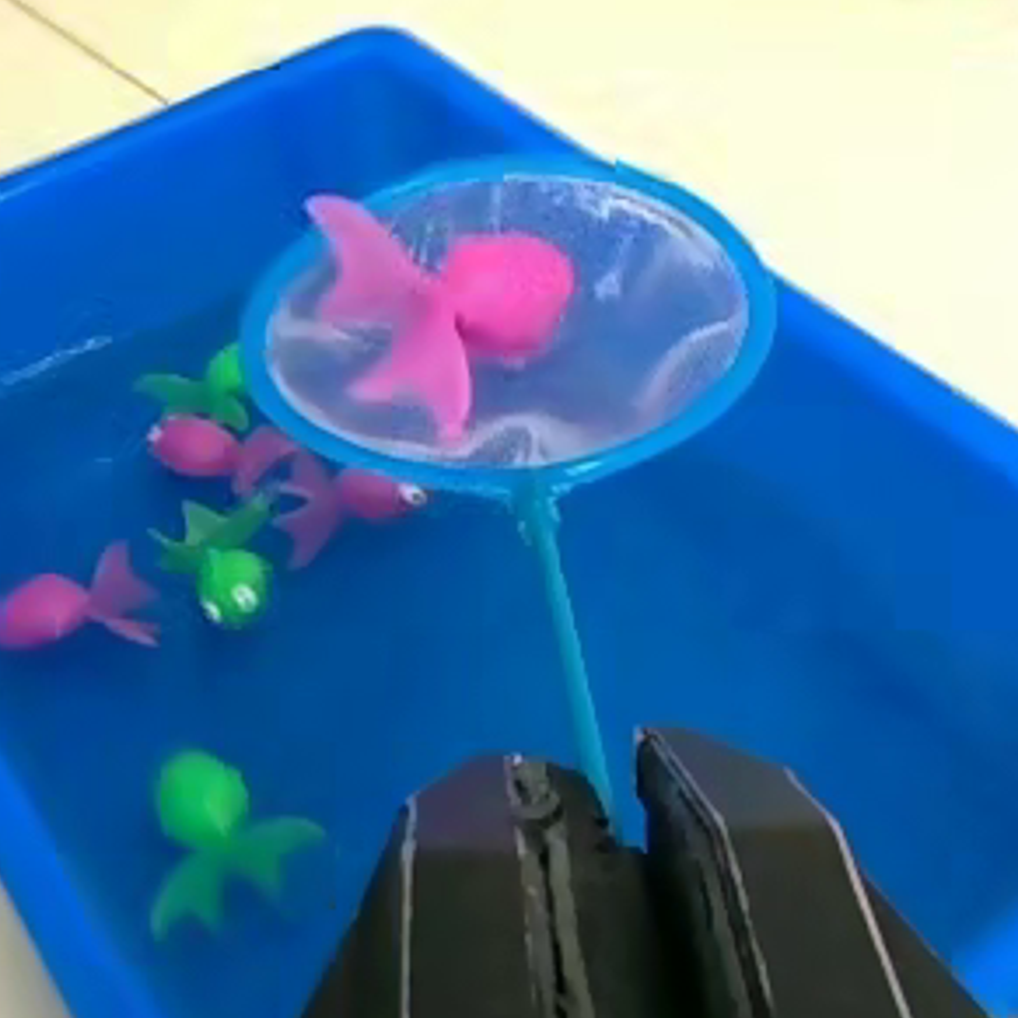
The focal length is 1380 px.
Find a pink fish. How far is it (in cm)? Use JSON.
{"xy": [50, 606], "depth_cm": 29.3}
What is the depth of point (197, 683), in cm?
28.2
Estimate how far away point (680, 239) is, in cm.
19.2
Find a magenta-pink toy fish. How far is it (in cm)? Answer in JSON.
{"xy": [498, 292], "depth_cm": 18.9}
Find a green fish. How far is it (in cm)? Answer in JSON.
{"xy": [229, 844], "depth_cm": 25.4}
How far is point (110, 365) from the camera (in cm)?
34.3
